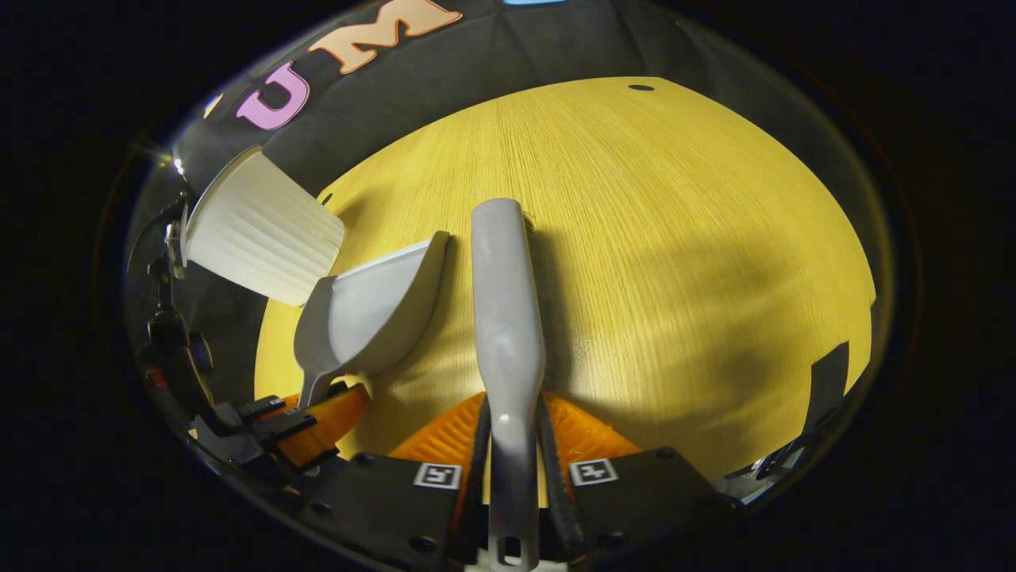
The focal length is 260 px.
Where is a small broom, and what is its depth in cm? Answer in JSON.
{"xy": [506, 318], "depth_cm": 12.6}
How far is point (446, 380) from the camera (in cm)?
17.6
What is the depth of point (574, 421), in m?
0.11
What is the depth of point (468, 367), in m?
0.17
